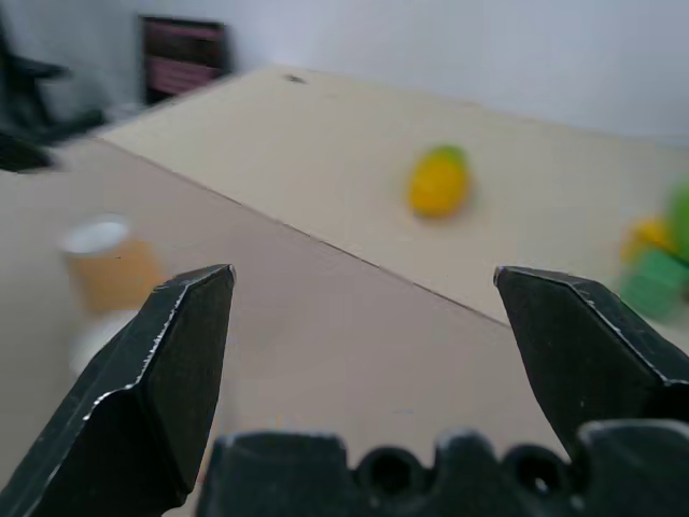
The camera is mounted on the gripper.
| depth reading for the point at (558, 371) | 7.8 cm |
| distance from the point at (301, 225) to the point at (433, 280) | 15.8 cm |
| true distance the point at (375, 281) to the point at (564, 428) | 32.1 cm |
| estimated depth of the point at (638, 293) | 33.3 cm |
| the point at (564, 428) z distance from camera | 7.5 cm |
